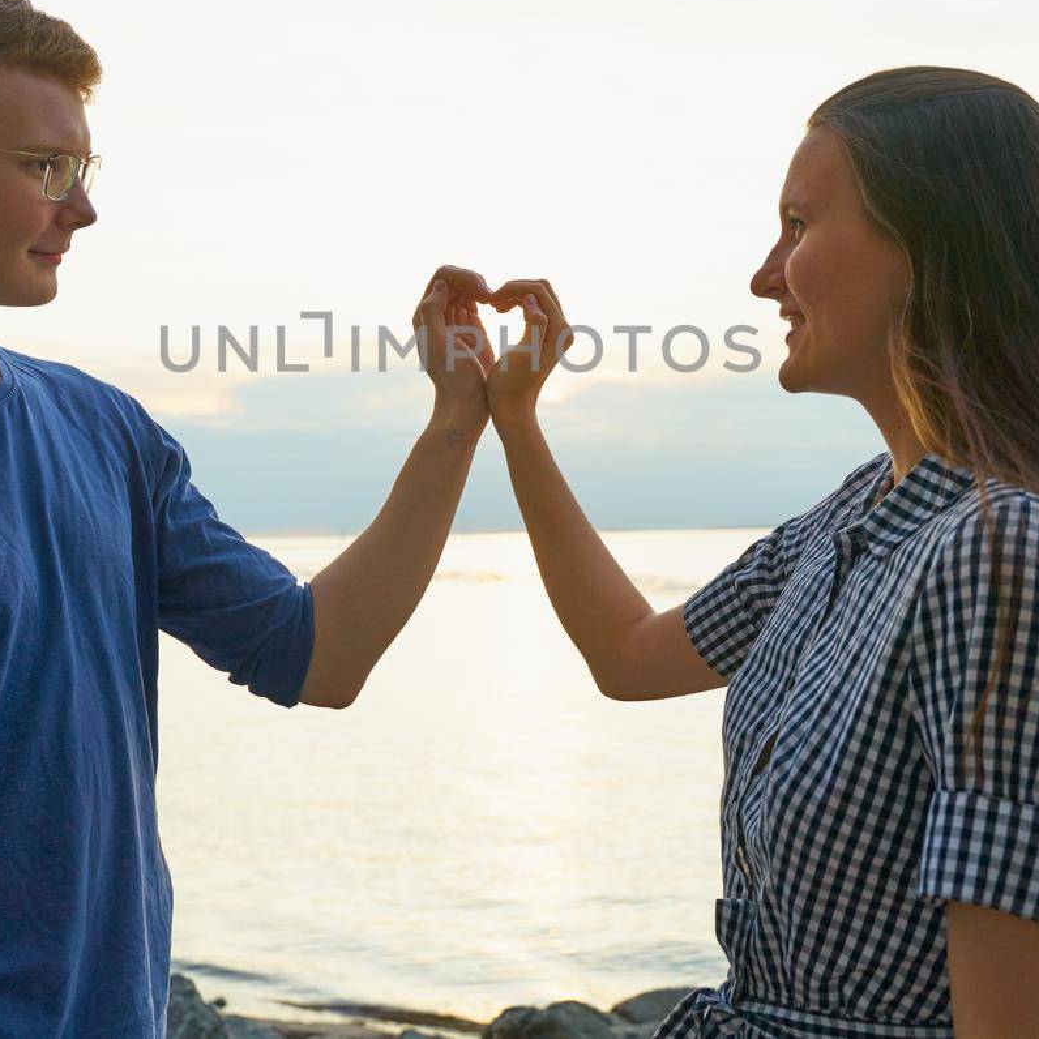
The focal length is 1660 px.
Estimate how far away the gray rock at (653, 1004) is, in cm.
768.4
